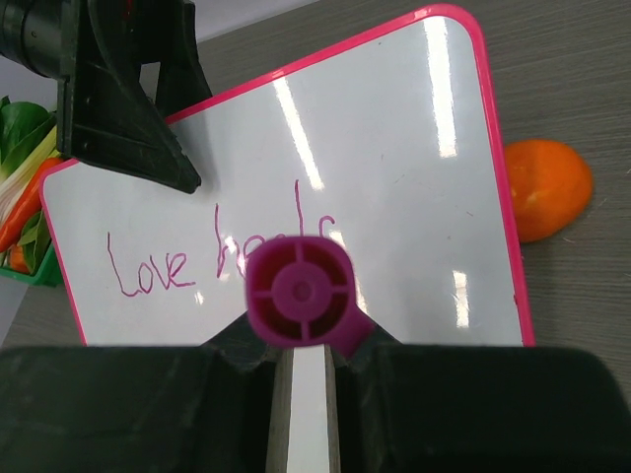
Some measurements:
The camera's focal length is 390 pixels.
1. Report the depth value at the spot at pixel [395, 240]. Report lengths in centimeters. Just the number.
21.9
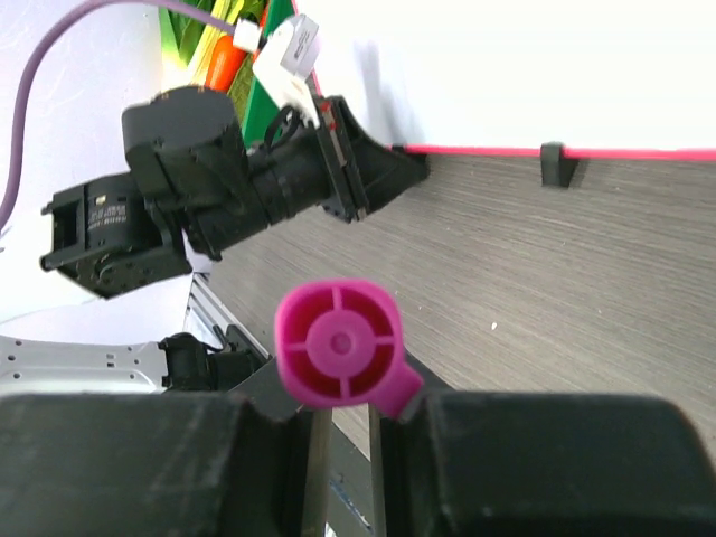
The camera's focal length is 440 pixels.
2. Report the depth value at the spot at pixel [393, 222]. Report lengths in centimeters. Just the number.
44.5
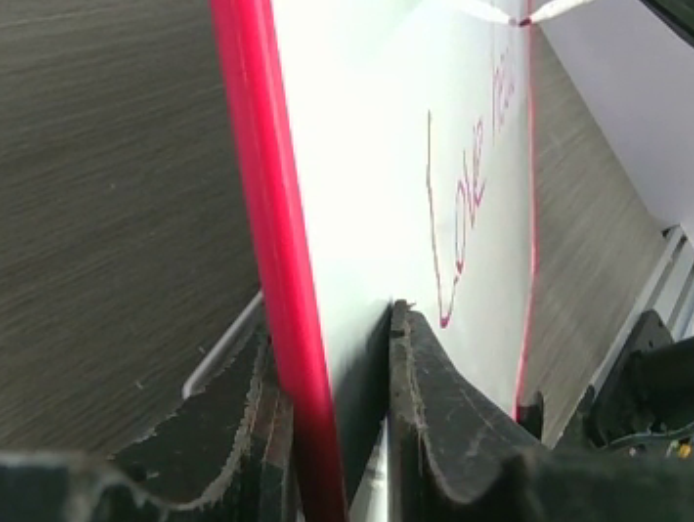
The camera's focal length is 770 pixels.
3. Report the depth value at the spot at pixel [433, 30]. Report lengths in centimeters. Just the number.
17.9
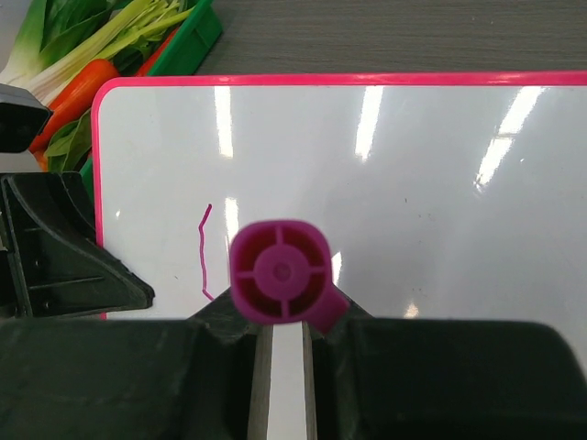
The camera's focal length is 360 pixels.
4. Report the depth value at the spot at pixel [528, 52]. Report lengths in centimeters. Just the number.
35.4
